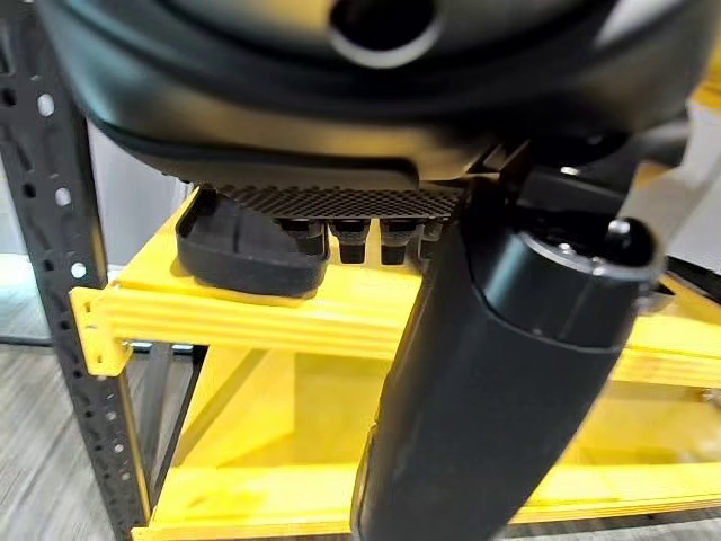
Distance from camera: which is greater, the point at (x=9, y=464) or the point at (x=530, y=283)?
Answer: The point at (x=9, y=464)
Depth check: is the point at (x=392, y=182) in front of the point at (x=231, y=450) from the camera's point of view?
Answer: Yep
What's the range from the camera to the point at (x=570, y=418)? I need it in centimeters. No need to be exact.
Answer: 6 centimetres
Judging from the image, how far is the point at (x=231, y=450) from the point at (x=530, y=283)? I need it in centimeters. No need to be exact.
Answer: 62 centimetres
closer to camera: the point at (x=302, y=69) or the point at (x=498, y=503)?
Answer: The point at (x=302, y=69)
